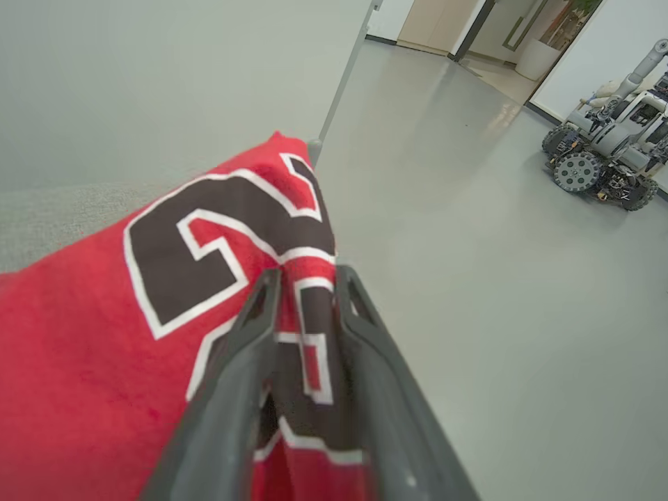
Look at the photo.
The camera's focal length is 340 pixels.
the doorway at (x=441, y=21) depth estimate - 114.3 inches.
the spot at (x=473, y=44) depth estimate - 133.2 inches.
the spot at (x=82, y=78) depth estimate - 15.7 inches.
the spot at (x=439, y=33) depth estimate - 117.6 inches.
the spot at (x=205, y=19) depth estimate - 17.5 inches.
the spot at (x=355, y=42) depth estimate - 24.4 inches.
